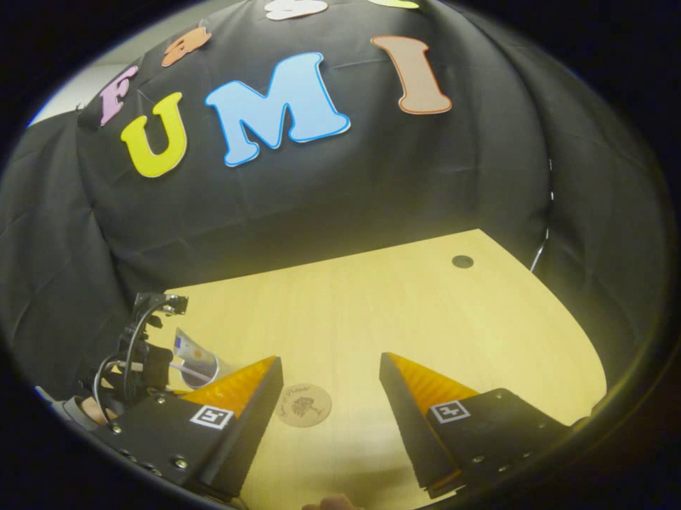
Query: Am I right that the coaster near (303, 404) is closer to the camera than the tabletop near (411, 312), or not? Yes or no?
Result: Yes.
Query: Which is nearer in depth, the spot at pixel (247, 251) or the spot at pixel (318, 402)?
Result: The spot at pixel (318, 402).
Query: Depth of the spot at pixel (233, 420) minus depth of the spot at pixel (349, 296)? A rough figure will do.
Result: -17 inches.
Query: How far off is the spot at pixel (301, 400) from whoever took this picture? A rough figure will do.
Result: 11 inches.
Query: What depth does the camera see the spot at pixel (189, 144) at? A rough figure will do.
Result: 20 inches.
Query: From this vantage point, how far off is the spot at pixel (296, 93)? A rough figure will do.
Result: 17 inches.
